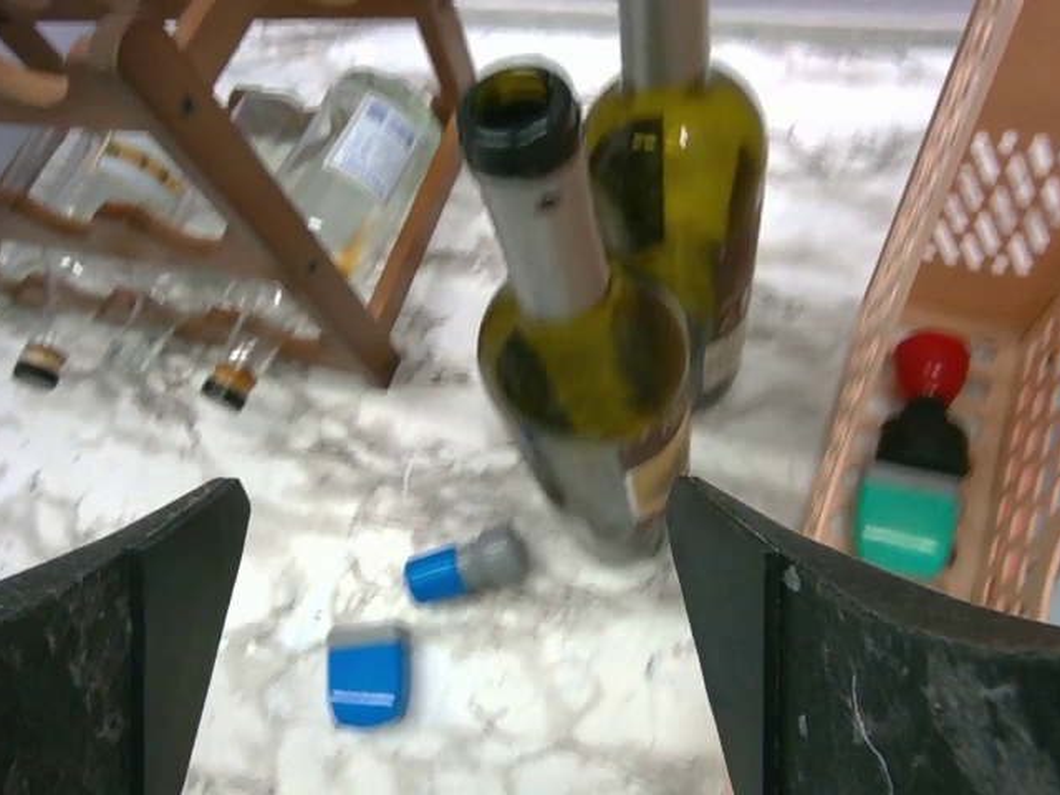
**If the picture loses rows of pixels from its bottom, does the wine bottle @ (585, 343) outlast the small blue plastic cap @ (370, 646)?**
yes

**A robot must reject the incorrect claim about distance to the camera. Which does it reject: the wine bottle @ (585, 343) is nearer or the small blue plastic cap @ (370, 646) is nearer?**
the small blue plastic cap is nearer

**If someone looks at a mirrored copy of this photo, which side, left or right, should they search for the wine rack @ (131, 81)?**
right

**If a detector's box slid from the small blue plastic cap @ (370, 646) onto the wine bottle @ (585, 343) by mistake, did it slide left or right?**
right

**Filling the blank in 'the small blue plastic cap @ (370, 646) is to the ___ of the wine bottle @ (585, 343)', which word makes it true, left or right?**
left

